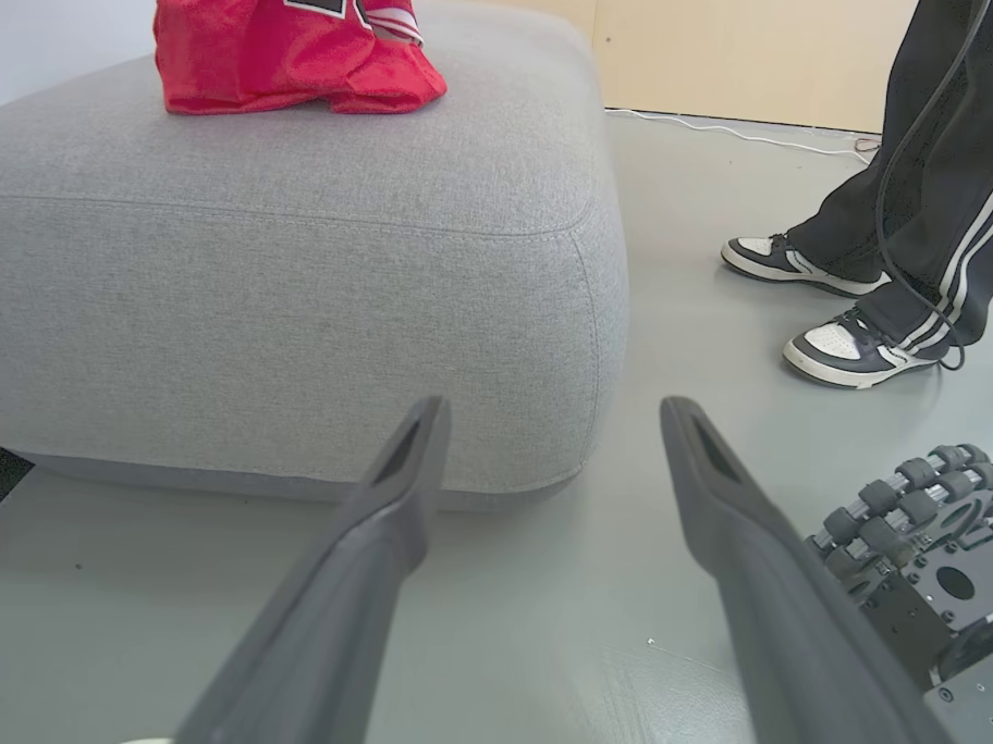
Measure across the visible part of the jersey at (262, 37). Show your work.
Actual size ≈ 18.9 cm
Opposite edges: (155, 38), (420, 36)
Apparent size = √((420 − 155)² + (38 − 36)²) = 265 px
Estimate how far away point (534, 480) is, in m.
0.42
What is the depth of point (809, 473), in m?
0.62
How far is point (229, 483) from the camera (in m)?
0.45
